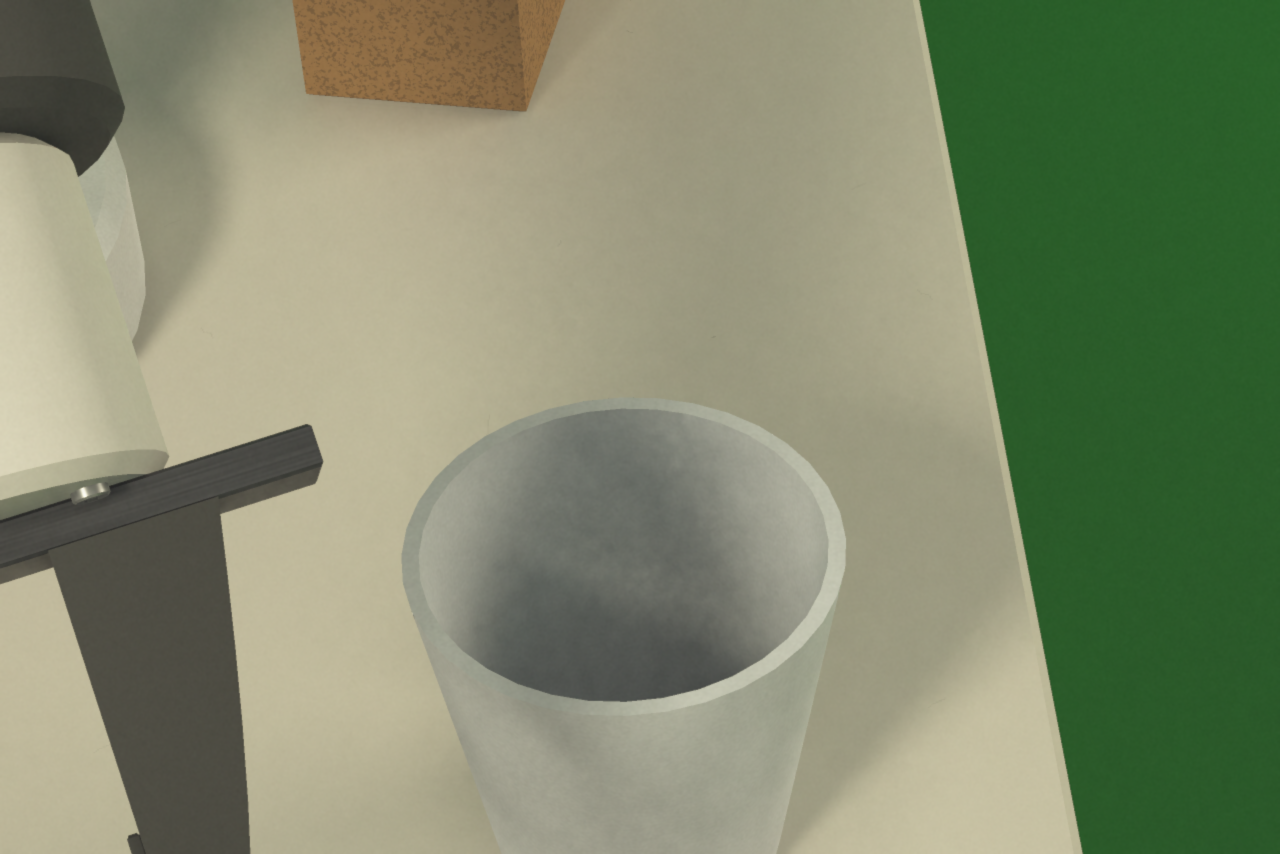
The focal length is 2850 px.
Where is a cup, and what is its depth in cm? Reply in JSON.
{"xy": [627, 610], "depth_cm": 54.1}
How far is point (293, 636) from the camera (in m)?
0.580
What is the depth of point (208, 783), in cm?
36.6
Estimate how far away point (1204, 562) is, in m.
1.448
